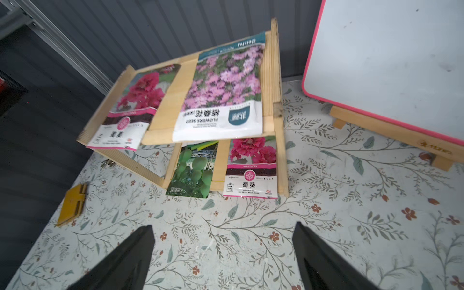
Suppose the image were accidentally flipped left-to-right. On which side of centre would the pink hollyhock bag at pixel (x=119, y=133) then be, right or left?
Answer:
right
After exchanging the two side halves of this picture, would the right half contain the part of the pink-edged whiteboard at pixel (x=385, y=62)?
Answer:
no
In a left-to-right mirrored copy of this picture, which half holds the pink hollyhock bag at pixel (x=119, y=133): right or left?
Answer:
right
